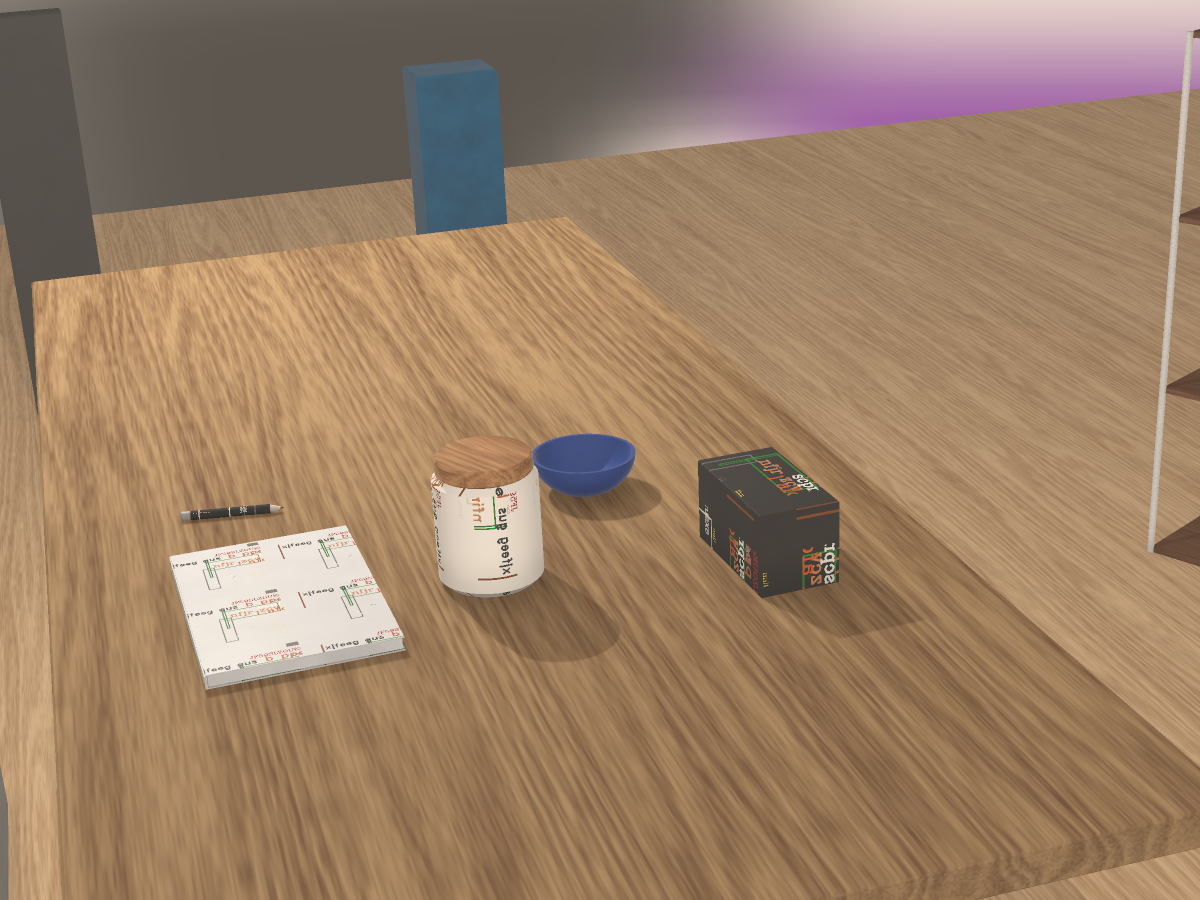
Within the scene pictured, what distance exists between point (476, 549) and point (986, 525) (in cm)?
211.1

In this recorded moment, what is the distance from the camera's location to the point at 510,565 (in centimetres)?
149.1

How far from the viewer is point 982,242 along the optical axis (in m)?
5.151

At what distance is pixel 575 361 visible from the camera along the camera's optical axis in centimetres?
203.1

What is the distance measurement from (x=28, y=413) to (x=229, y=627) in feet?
9.699

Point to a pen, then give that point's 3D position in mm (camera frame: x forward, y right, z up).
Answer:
(228, 512), at (1674, -339, -57)

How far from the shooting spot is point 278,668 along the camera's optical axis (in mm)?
1398

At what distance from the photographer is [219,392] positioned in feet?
6.527

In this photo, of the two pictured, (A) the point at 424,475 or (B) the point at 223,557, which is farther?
(A) the point at 424,475

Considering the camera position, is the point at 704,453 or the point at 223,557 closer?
the point at 223,557

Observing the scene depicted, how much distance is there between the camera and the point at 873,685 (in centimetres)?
134.3

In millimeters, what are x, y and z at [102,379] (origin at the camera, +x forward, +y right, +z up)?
(2046, -556, 79)

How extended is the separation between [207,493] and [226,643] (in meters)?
0.337

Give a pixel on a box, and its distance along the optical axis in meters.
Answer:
[769,521], 1.457 meters

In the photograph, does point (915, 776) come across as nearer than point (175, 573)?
Yes

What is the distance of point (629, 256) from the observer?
5179mm

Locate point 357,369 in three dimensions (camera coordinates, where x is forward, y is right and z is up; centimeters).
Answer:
(203.9, -27.0, 9.0)

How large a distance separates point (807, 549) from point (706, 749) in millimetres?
260

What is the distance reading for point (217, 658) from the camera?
1402 mm
